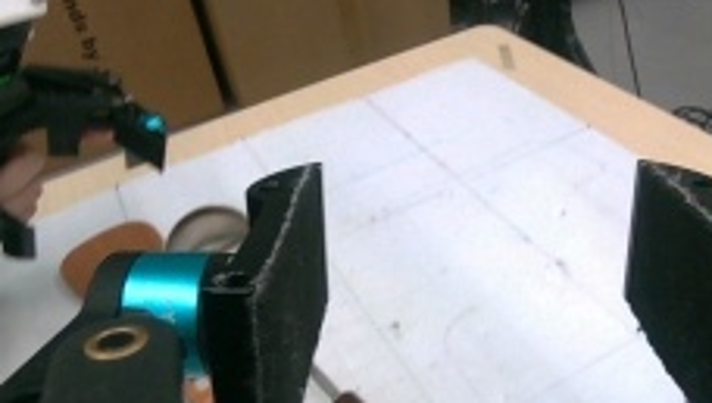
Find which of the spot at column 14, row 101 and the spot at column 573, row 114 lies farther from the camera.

spot at column 573, row 114

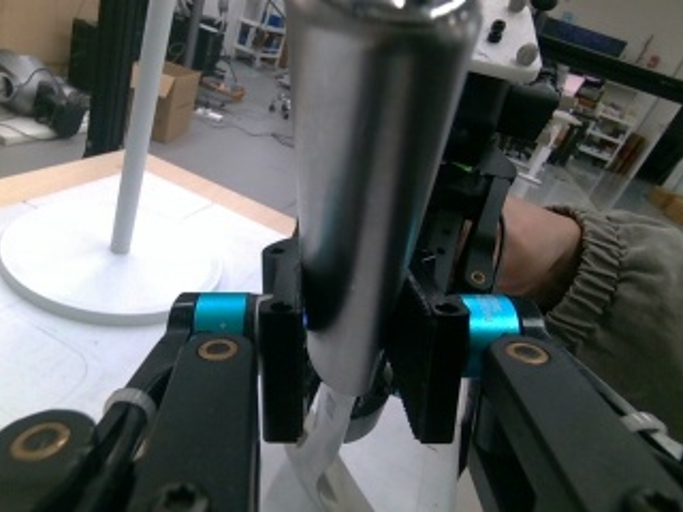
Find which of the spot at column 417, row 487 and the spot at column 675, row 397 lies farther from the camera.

spot at column 417, row 487

